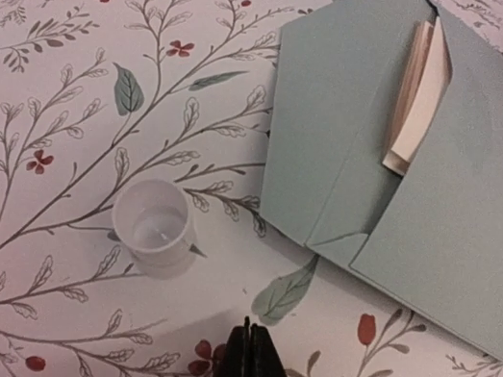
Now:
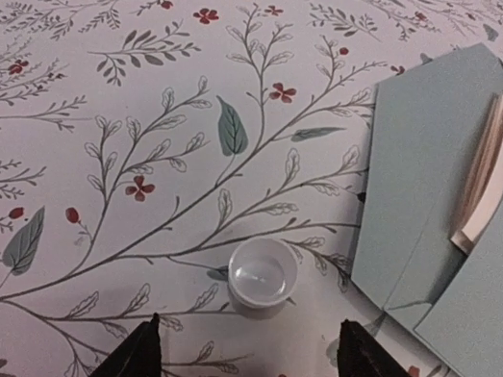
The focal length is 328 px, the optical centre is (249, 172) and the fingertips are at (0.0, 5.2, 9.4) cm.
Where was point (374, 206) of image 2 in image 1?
[281, 138]
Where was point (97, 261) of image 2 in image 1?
[3, 240]
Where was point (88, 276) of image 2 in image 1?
out of view
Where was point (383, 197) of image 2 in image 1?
[291, 129]
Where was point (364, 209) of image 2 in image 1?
[270, 143]
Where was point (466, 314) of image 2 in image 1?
[415, 241]
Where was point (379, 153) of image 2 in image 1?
[284, 87]
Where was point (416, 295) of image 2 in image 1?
[347, 227]
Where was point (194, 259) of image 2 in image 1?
[94, 222]
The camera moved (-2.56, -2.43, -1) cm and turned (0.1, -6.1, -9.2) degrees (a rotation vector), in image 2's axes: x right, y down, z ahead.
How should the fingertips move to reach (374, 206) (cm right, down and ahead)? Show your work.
Match in image 1: (281, 138)
Lens distortion: small
Without the rotation = (281, 138) rotated by (-0.1, 6.1, 9.2) degrees = (322, 146)
Parallax in y = 146 − 206 = -60 px
Pixels from centre = 146 − 172 = -26 px
Depth = (focal length × move down − pixels from centre × move ahead) / parallax = (328 × (-2.43) − (-26) × (-1)) / (-60) = (-797.04 − 26) / (-60) = -823.04 / (-60) = 13.7 cm
Right of the camera ≈ 5.5 cm
Down from the camera ≈ 1.5 cm
Offset = (right, down, depth) − fingertips = (5.5, 1.5, 13.7) − (0.0, 5.2, 9.4) = (5.5, -3.7, 4.3) cm
Between the fingers? no
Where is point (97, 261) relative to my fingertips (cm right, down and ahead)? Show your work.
Match in image 1: (3, 240)
Lens distortion: large, but it mostly cancels out here
Without the rotation = (3, 240) rotated by (-0.1, 6.1, 9.2) degrees = (47, 201)
Parallax in y = 201 − 261 = -60 px
Pixels from centre = 201 − 172 = 29 px
Depth = (focal length × move down − pixels from centre × move ahead) / parallax = (328 × (-2.43) − 29 × (-1)) / (-60) = (-797.04 − (-29)) / (-60) = -768.04 / (-60) = 12.8 cm
Right of the camera ≈ -6.5 cm
Down from the camera ≈ 3.8 cm
Offset = (right, down, depth) − fingertips = (-6.5, 3.8, 12.8) − (0.0, 5.2, 9.4) = (-6.5, -1.4, 3.4) cm
Between the fingers? no
